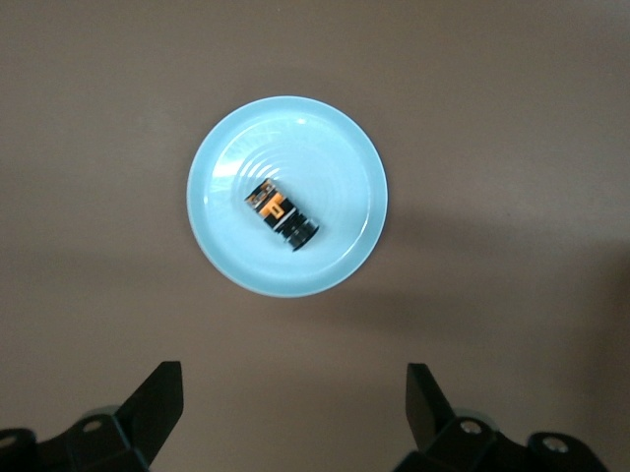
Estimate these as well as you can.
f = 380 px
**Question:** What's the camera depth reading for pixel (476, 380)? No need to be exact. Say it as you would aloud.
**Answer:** forty centimetres

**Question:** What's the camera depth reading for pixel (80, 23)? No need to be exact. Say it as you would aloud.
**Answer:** thirty-five centimetres

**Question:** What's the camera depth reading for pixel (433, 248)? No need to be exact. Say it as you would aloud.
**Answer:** thirty-eight centimetres

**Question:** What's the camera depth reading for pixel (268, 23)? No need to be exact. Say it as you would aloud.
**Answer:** thirty-five centimetres

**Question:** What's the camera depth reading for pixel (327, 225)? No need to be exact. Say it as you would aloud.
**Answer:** thirty-seven centimetres

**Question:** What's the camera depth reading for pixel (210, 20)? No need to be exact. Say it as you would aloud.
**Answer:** thirty-five centimetres

